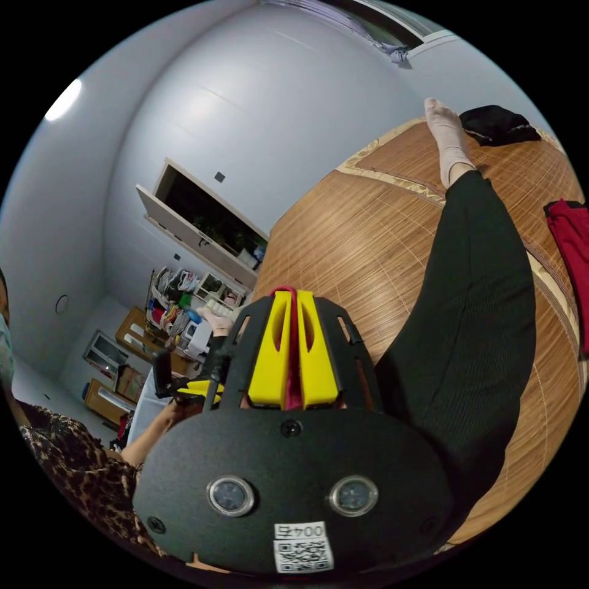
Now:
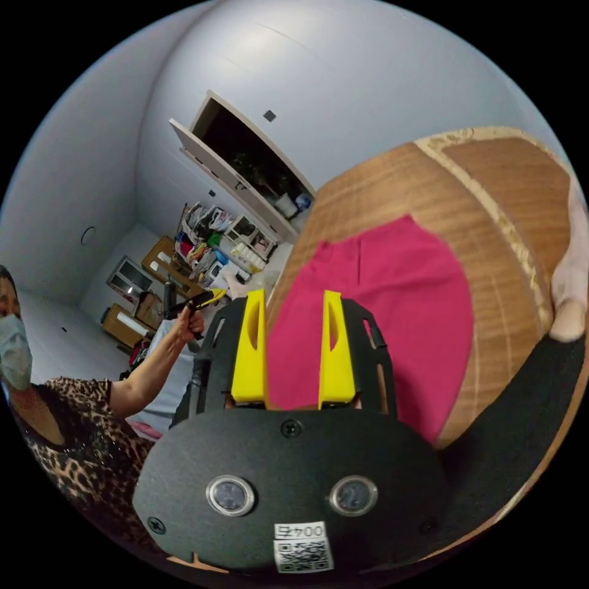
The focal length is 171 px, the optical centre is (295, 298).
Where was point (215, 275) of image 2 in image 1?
[191, 335]
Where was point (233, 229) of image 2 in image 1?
[201, 287]
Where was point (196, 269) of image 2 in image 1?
[171, 332]
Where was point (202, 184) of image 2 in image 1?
[167, 249]
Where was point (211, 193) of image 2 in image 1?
[176, 257]
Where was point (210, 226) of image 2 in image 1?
[179, 287]
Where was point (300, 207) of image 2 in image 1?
[259, 259]
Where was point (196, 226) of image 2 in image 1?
[166, 290]
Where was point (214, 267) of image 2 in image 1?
[189, 327]
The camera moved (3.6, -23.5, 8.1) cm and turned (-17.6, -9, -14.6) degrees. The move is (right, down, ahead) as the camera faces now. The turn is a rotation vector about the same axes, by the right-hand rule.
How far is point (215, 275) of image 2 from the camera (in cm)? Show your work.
Same point in image 1: (191, 335)
Lens distortion: too large to triangulate
Depth ≈ 290.1 cm
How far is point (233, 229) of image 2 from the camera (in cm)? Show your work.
Same point in image 1: (201, 287)
Lens distortion: too large to triangulate
Depth ≈ 276.2 cm
